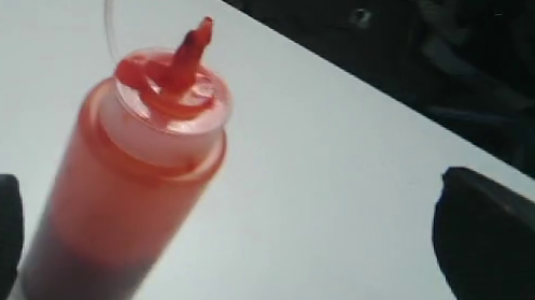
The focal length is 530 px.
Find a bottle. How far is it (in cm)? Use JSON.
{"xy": [144, 154], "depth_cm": 21.1}
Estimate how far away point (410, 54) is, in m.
2.508
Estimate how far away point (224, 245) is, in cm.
38.2
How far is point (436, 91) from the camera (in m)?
2.354
